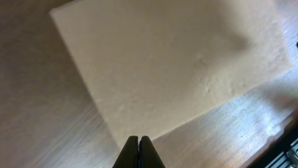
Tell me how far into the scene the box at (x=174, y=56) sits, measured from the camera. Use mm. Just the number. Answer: 163
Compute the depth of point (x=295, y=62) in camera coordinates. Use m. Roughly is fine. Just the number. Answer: 0.35
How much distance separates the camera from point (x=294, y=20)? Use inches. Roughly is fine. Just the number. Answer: 13
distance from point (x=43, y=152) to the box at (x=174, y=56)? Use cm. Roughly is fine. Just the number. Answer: 25
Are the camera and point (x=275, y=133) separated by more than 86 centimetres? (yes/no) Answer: No
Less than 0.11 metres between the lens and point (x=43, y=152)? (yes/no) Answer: No
